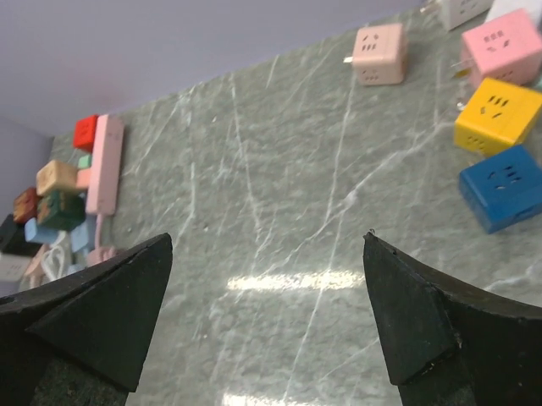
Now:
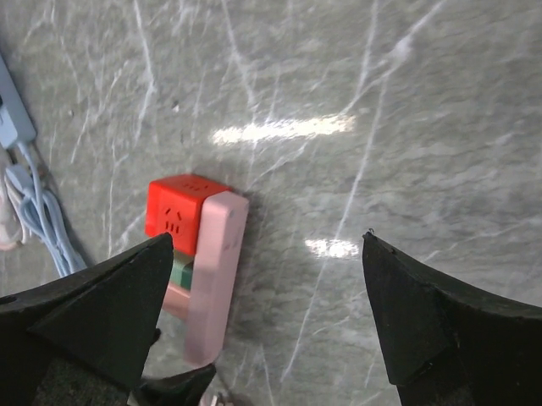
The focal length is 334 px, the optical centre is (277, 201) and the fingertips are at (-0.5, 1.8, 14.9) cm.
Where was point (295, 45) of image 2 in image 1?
[288, 193]
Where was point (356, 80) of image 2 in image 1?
[324, 215]
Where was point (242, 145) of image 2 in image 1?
[247, 255]
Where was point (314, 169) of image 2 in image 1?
[295, 273]
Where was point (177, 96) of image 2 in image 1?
[208, 221]
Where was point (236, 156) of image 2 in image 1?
[242, 262]
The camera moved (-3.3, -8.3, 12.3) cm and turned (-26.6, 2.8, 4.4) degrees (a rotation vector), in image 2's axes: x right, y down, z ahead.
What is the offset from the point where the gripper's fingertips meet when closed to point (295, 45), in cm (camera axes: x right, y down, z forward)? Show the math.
In image 1: (288, 193)
Lens distortion: small
Corrected for the turn = (288, 193) rotated by (26.6, -2.8, -4.4) degrees = (264, 23)
Shift in x = 264 − 295 = -31 px
Pixels from centre = 264 − 277 = -13 px
Depth = (focal length × move right − pixels from centre × move ahead) / shift = (334 × (-3.3) − (-13) × 12.3) / (-31) = (-1102.2 − (-159.9)) / (-31) = -942.3 / (-31) = 30.4 cm
Right of the camera ≈ 1.7 cm
Down from the camera ≈ -14.3 cm
Offset = (right, down, depth) − fingertips = (1.7, -14.3, 30.4) − (-0.5, 1.8, 14.9) = (2.2, -16.1, 15.5) cm
Is that point where the fingertips would close? no
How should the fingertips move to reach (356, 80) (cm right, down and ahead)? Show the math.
In image 1: (324, 215)
Lens distortion: small
Corrected for the turn = (324, 215) rotated by (26.6, -2.8, -4.4) degrees = (306, 48)
Shift in x = 306 − 356 = -50 px
Pixels from centre = 306 − 277 = 29 px
Depth = (focal length × move right − pixels from centre × move ahead) / shift = (334 × (-3.3) − 29 × 12.3) / (-50) = (-1102.2 − 356.7) / (-50) = -1458.9 / (-50) = 29.2 cm
Right of the camera = (x − centre x) × depth / focal length = (356 − 277) × 29.2 / 334 = 6.9 cm
Down from the camera = (y − centre y) × depth / focal length = (80 − 201) × 29.2 / 334 = -10.6 cm
Offset = (right, down, depth) − fingertips = (6.9, -10.6, 29.2) − (-0.5, 1.8, 14.9) = (7.4, -12.4, 14.3) cm
Is that point where the fingertips would close? no
